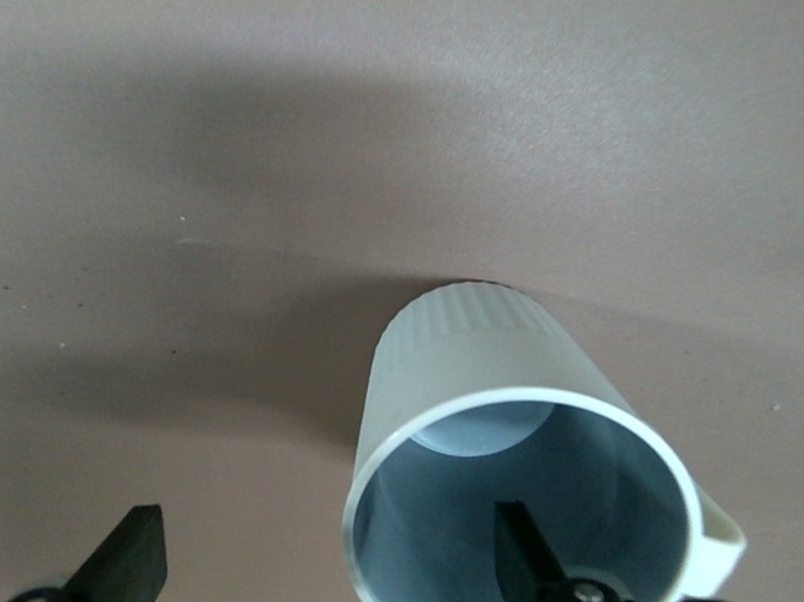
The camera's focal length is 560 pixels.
Question: Robot, how far forward along the gripper's axis is the cup from your fingertips in centimeters?
Answer: approximately 2cm

Question: Whether the cup is to the gripper's right.
Answer: yes

